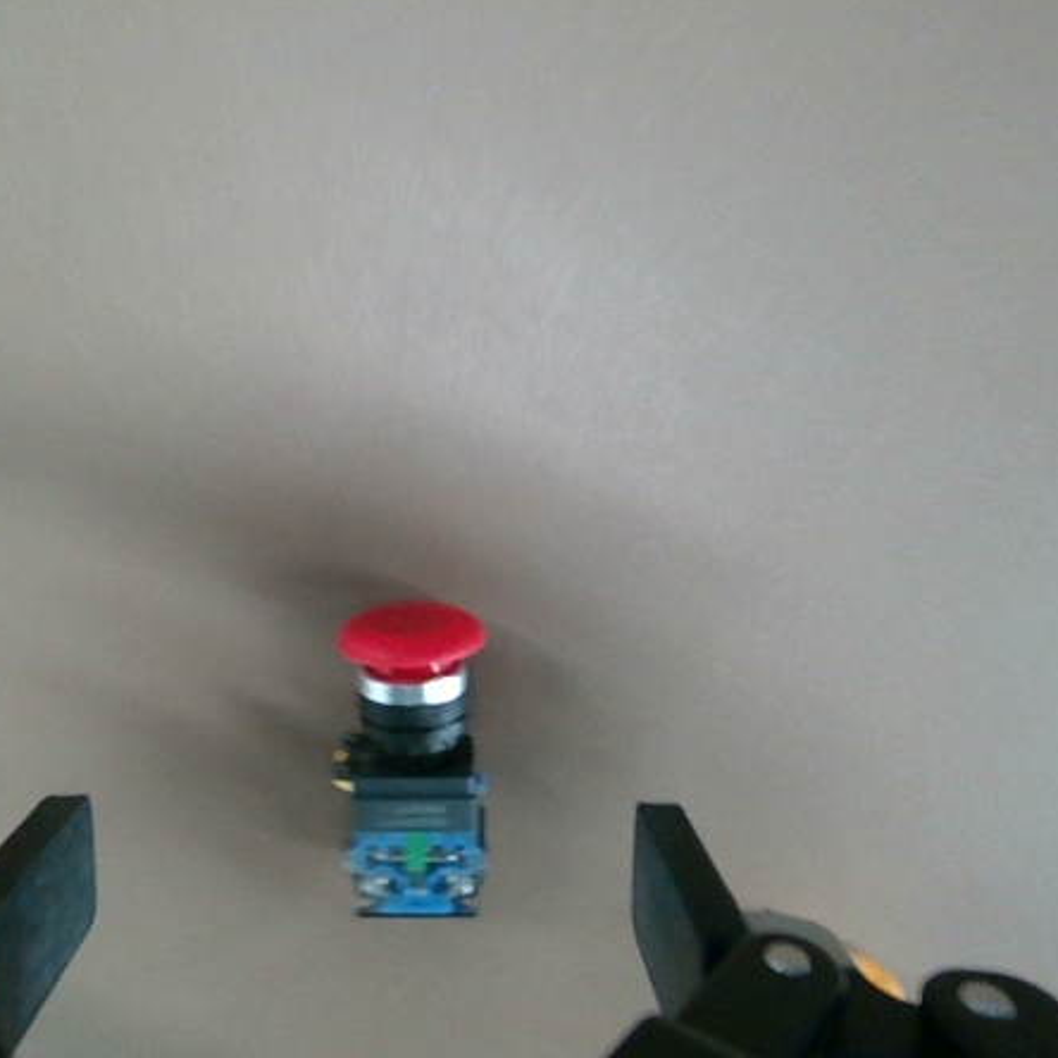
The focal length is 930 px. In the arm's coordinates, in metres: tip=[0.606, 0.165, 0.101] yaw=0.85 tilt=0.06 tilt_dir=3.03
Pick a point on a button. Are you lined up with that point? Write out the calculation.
Button: at (415, 754)
Where the gripper would land: (396, 703)
Error right in the image ≈ 0.005 m
Error up in the image ≈ -0.014 m
Image right, in the arm's axes = (cos(yaw), sin(yaw)) = (cos(0.85), sin(0.85)) = (0.660, 0.751)
Image up, in the arm's axes = (-sin(yaw), cos(yaw)) = (-0.751, 0.660)
Move = error right · image right + error up · image up = 0.005 · (0.660, 0.751) + (-0.014) · (-0.751, 0.660) = (0.014, -0.005) m
Goal = tip + move = (0.606, 0.165) + (0.014, -0.005) = (0.620, 0.160) m
Length of the move = √(0.014² + (-0.005)²) = 0.015 m
Lined up (within 0.02 m)? 0.015 < 0.02, so yes
